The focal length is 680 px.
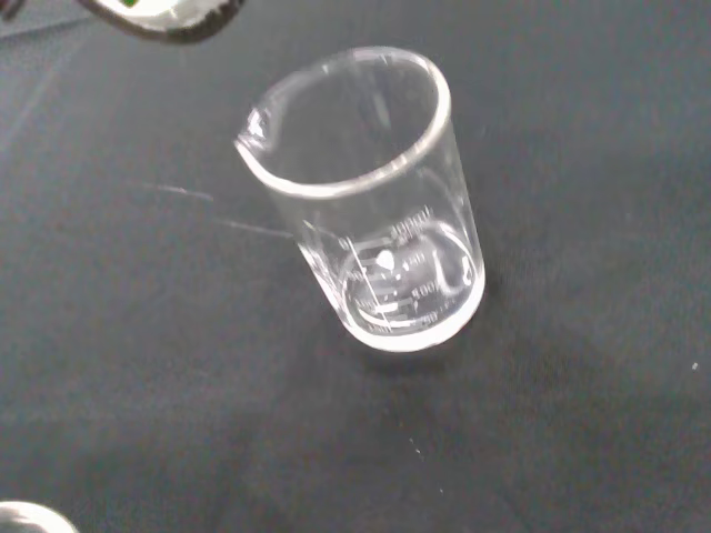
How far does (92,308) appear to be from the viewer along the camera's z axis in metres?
0.342

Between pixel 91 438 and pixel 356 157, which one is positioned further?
pixel 91 438

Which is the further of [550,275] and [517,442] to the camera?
[550,275]

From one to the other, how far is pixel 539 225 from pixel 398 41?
17.7 centimetres

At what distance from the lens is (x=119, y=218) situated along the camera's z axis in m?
0.381

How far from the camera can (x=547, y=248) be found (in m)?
0.285

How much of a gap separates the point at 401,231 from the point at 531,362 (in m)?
0.074

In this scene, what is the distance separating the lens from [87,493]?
10.81 inches

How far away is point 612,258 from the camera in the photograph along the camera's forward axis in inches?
10.73

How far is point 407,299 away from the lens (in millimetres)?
254

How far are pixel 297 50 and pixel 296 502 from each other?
29.6 cm

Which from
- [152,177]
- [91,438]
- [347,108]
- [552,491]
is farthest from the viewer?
[152,177]

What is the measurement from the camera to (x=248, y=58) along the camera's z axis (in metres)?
0.448

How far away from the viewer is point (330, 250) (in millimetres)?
234

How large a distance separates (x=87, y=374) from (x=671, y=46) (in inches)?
12.75

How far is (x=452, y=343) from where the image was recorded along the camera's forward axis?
0.880 ft

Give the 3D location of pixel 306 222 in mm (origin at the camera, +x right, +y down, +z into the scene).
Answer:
(-17, -15, 226)

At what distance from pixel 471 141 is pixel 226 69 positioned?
0.633ft

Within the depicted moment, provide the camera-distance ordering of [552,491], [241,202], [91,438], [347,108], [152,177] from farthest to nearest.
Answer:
[152,177]
[241,202]
[91,438]
[347,108]
[552,491]

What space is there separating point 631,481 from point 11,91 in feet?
1.641

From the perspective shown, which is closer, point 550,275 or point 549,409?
point 549,409

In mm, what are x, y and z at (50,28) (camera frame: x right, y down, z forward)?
(-254, -198, 566)

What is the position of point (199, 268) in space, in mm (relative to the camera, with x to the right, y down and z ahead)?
(-79, 0, 338)
